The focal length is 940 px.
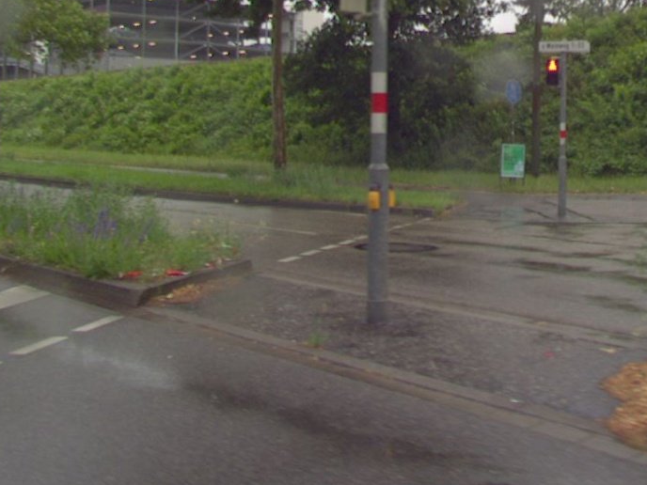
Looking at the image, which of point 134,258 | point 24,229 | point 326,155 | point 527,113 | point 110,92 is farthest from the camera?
point 110,92

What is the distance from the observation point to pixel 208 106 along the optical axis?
52183 millimetres

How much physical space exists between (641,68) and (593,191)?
10170 millimetres

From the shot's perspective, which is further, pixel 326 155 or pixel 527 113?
pixel 326 155

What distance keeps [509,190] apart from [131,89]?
4506 centimetres

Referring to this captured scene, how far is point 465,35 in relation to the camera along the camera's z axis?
114ft

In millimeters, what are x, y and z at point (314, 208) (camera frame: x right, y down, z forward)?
(-142, -709, 20050)

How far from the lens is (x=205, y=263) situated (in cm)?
929

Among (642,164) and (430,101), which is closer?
(642,164)

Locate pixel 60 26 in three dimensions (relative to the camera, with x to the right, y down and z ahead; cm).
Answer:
(-963, -783, 3614)

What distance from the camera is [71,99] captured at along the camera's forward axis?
6818 cm

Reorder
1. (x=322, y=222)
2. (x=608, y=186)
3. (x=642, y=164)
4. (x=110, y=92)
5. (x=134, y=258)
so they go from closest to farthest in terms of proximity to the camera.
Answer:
(x=134, y=258)
(x=322, y=222)
(x=608, y=186)
(x=642, y=164)
(x=110, y=92)

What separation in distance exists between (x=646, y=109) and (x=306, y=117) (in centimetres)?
1899

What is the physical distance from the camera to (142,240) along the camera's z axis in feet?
33.9

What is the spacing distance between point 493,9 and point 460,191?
1142cm

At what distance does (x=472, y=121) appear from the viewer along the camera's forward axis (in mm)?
34723

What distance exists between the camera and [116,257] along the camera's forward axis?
9456 millimetres

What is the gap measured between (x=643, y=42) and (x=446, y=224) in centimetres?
2059

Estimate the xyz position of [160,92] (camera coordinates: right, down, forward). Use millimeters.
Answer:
(-9717, -8915, 58529)

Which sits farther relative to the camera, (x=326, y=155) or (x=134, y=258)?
(x=326, y=155)

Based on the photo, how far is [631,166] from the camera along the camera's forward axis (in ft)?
90.2

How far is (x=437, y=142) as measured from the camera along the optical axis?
3501 cm

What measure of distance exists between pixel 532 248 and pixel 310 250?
318 cm
